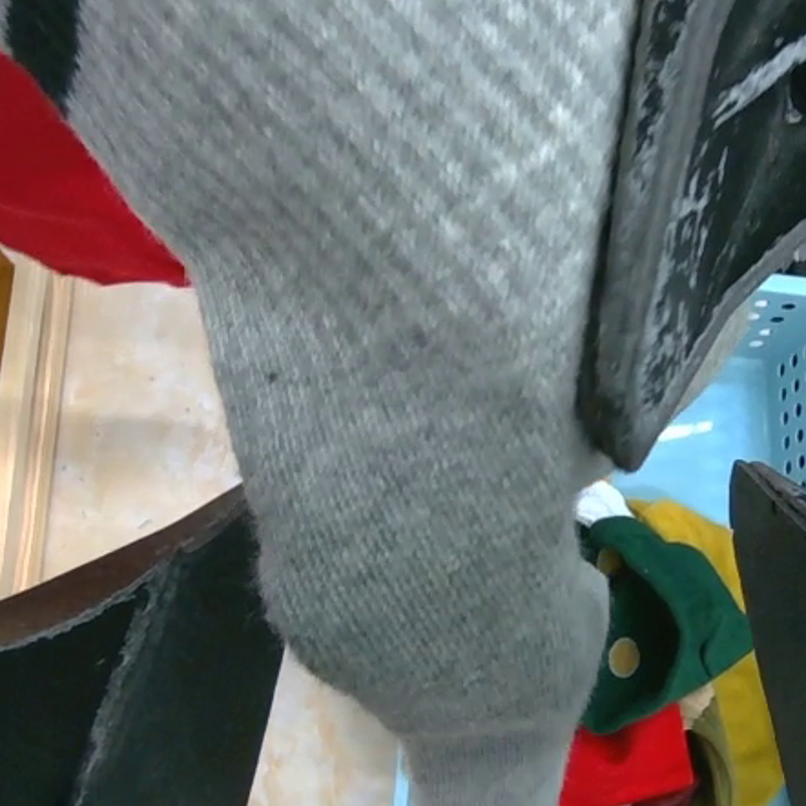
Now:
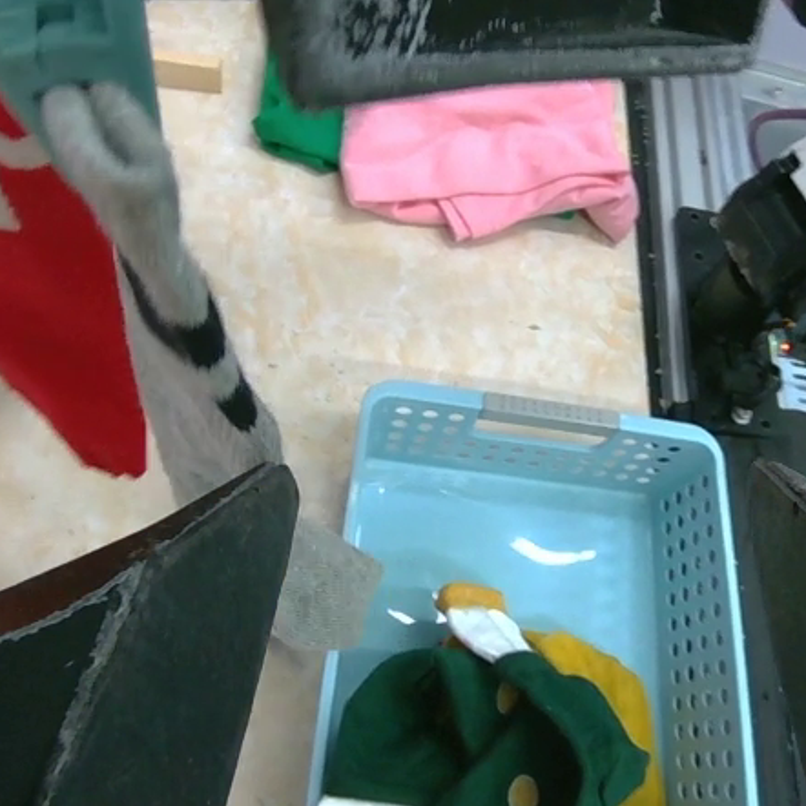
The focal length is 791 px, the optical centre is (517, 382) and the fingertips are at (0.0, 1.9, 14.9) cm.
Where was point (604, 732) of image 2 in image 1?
[707, 596]
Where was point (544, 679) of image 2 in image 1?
[644, 544]
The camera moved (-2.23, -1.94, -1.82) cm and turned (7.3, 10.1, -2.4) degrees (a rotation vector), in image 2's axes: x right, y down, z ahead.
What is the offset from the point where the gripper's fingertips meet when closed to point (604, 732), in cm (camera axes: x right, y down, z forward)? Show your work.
Match in image 1: (707, 596)
Lens distortion: small
With the camera's turn undone = (707, 596) rotated by (-7.3, -10.1, 2.4) degrees = (558, 707)
Shift in x = 558 − 604 = -46 px
Pixels from centre = 558 − 517 = 41 px
Depth = (focal length × move right − pixels from centre × move ahead) / shift = (791 × (-2.23) − 41 × (-1.82)) / (-46) = (-1763.93 − (-74.62)) / (-46) = -1689.31 / (-46) = 36.7 cm
Right of the camera = (x − centre x) × depth / focal length = (604 − 517) × 36.7 / 791 = 4.0 cm
Down from the camera = (y − centre y) × depth / focal length = (732 − 382) × 36.7 / 791 = 16.2 cm
From the fingertips = (right, down, depth) − fingertips = (4.0, 16.2, 36.7) − (0.0, 1.9, 14.9) = (4.0, 14.3, 21.8) cm
Is that point where the fingertips would close? no
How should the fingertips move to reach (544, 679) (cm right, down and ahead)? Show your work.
Match in image 1: (644, 544)
Lens distortion: small
With the camera's turn undone = (644, 544) rotated by (-7.3, -10.1, 2.4) degrees = (496, 652)
Shift in x = 496 − 544 = -48 px
Pixels from centre = 496 − 517 = -21 px
Depth = (focal length × move right − pixels from centre × move ahead) / shift = (791 × (-2.23) − (-21) × (-1.82)) / (-48) = (-1763.93 − 38.22) / (-48) = -1802.15 / (-48) = 37.5 cm
Right of the camera = (x − centre x) × depth / focal length = (544 − 517) × 37.5 / 791 = 1.3 cm
Down from the camera = (y − centre y) × depth / focal length = (679 − 382) × 37.5 / 791 = 14.1 cm
From the fingertips = (right, down, depth) − fingertips = (1.3, 14.1, 37.5) − (0.0, 1.9, 14.9) = (1.3, 12.2, 22.6) cm
Is that point where the fingertips would close? no
